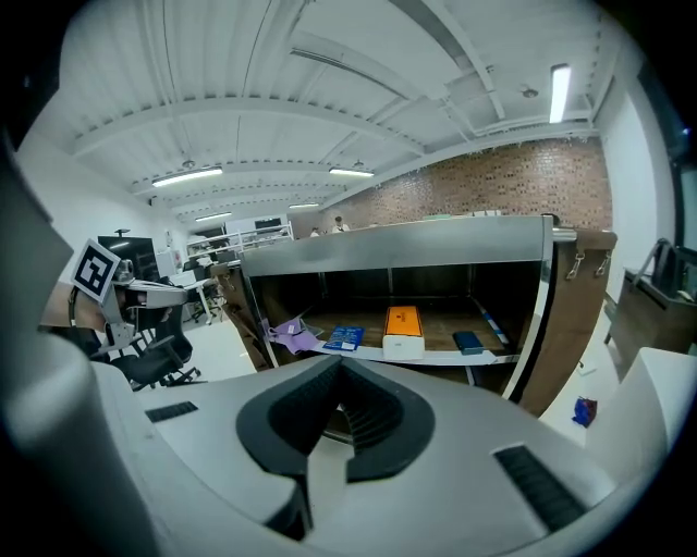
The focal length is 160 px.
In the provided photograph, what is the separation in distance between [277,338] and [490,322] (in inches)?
26.73

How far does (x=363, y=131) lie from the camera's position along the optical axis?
6.564ft

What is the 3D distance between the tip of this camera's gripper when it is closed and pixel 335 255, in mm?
243

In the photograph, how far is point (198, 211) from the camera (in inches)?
149.47

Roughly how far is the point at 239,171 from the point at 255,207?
6.680 ft

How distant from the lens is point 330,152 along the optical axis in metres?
2.821

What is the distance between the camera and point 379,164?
3522mm

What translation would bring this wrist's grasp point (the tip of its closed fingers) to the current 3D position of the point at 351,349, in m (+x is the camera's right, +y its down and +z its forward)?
(0.021, 0.144, 0.316)

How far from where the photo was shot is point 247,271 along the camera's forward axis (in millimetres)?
450

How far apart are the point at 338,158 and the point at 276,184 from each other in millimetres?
1840

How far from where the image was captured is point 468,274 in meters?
0.612

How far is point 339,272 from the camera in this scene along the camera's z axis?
2.747ft

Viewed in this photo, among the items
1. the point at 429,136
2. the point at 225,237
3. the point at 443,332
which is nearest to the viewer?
the point at 443,332

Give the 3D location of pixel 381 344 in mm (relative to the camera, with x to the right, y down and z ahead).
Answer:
(98, 186, 429)

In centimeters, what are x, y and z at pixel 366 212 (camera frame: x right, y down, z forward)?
(56.7, -180.0, 438.7)

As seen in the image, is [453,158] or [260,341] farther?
[453,158]

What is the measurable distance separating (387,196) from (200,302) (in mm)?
4938

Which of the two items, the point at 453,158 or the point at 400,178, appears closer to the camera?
the point at 453,158

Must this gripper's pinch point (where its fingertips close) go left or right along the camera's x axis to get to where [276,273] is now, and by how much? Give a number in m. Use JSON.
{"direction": "left", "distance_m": 0.173}

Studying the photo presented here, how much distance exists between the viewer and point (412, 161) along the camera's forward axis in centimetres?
306.8

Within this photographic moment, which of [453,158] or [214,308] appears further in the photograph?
[214,308]

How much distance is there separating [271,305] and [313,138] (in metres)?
3.000

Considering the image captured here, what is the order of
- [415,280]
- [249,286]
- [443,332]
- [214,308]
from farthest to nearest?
[214,308], [415,280], [249,286], [443,332]

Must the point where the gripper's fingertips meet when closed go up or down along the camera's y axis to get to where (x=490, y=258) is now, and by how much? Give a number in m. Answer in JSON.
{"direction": "up", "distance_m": 0.085}

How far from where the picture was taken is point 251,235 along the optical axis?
173.63 inches

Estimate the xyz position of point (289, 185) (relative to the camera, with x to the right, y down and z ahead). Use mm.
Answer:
(-1561, -2519, 4041)

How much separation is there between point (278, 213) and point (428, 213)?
417.9 centimetres
